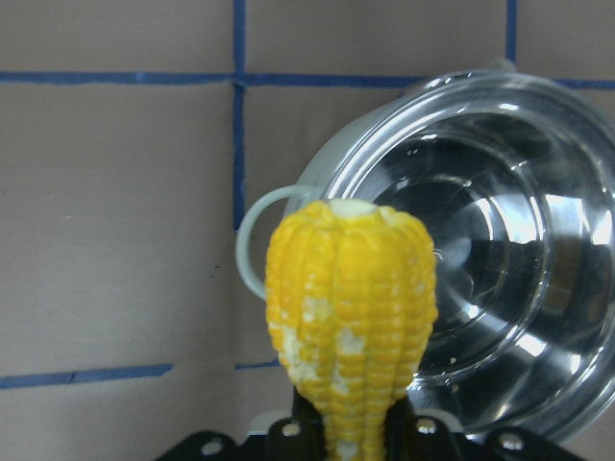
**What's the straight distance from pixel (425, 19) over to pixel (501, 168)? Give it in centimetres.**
roughly 14.7 cm

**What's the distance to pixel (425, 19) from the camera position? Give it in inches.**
roughly 15.2 in

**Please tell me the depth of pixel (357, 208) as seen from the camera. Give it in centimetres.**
roughly 13.3 cm

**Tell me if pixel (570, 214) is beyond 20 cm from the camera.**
yes

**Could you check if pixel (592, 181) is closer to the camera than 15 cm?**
no

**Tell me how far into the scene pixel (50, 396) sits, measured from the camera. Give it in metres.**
roughly 0.368 m

